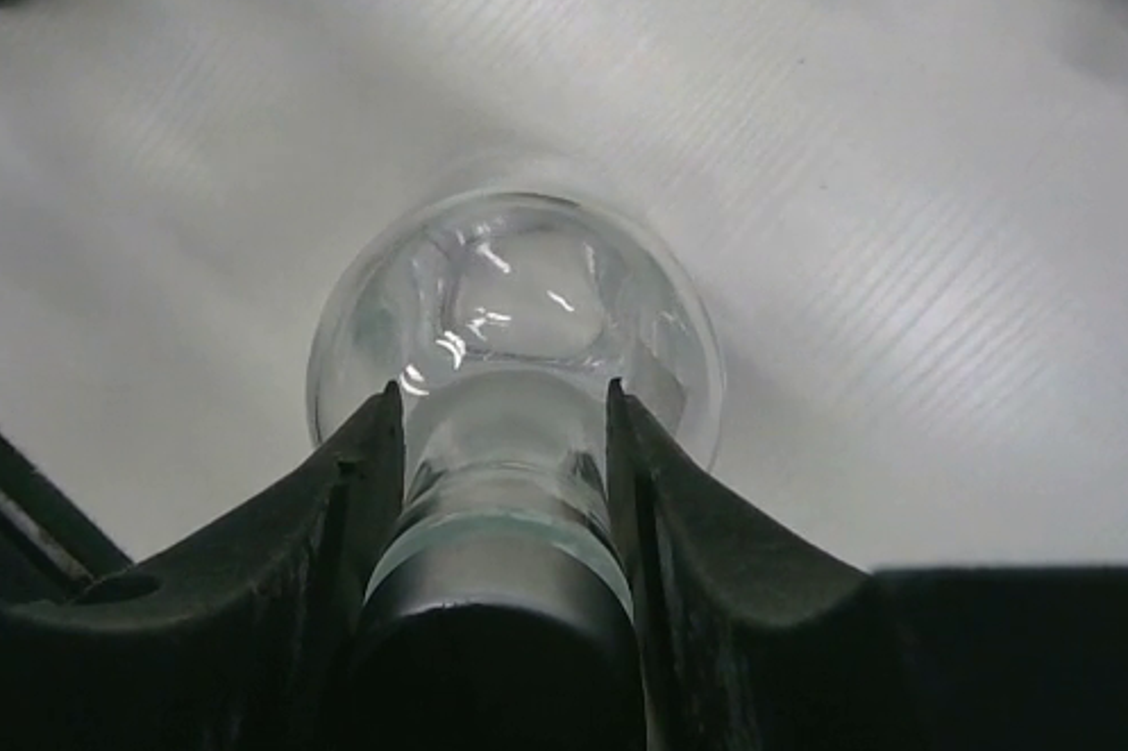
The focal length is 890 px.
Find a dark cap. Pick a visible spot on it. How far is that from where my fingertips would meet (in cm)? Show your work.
Where the fingertips would meet: at (507, 413), depth ≈ 14.9 cm
Dark cap: at (489, 709), depth ≈ 8.2 cm
Forward = object depth - fingertip depth = 8.2 - 14.9 = -6.7 cm
Right of the fingertips ≈ 0.1 cm
Down from the fingertips ≈ 1.9 cm
Total distance = sqrt(forward^2 + right^2 + down^2) = sqrt((-6.7)^2 + 0.1^2 + 1.9^2) = 7.0 cm
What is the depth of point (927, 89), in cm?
30.1
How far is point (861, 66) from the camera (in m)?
0.30
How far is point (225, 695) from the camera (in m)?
0.06
